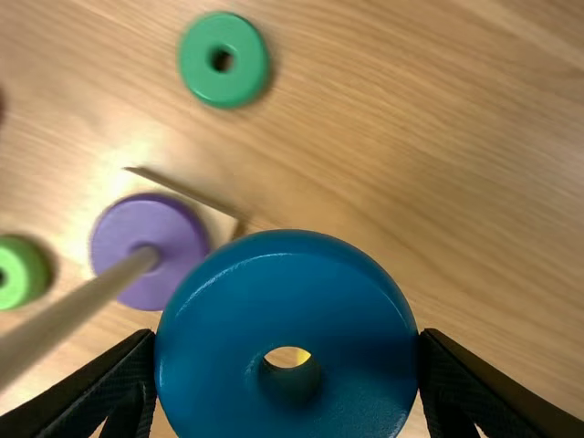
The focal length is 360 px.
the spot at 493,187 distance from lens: 25.7 centimeters
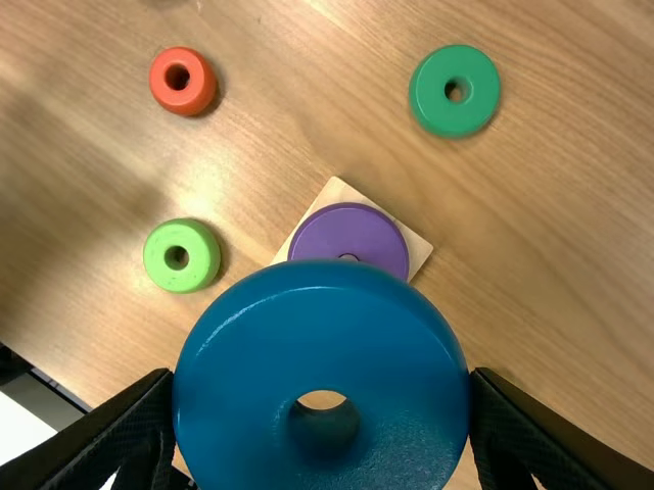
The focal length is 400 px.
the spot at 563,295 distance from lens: 28.4 centimeters
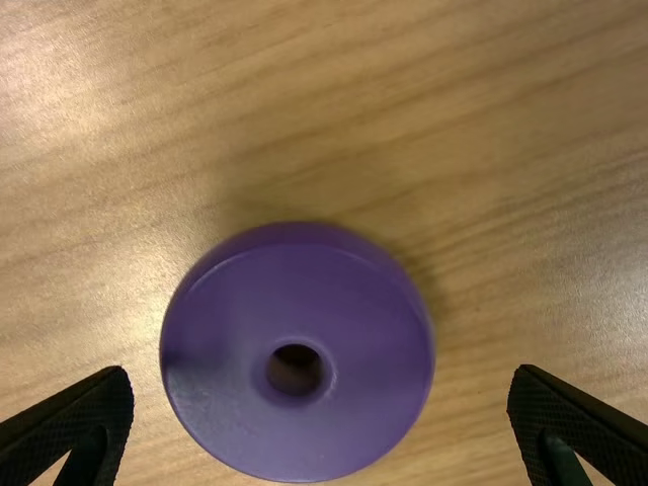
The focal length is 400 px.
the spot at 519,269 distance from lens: 12.1 centimeters
